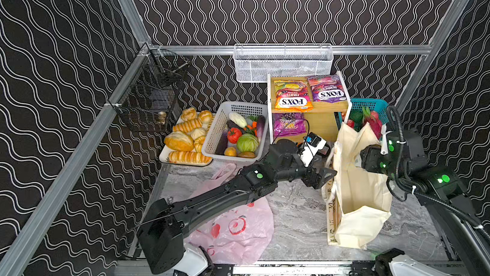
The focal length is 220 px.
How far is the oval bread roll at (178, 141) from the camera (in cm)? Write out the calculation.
True size ≈ 13.0 cm
Opposite edges: (164, 141), (193, 141)
Size in the image = 193 − 164 = 29 px
Distance = focal length × true size ÷ size in the image = 220 × 13.0 ÷ 29 = 98.6 cm
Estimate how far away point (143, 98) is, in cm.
95.2
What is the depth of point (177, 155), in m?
1.032
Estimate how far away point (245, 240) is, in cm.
80.9
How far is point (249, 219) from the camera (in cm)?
84.6
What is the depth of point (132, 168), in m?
0.862
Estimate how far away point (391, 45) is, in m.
0.958
